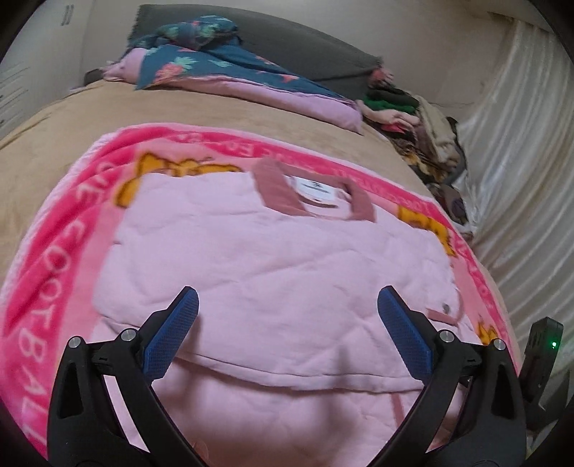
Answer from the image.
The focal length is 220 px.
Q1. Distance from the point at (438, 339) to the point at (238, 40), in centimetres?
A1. 180.6 centimetres.

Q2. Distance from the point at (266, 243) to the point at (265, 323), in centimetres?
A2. 7.7 centimetres.

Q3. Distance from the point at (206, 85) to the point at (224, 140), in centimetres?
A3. 60.4 centimetres.

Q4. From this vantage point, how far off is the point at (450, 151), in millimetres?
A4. 1335 millimetres.

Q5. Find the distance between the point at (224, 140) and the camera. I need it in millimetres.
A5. 459 millimetres.

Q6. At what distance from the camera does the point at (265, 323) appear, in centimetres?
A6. 15.3 centimetres.

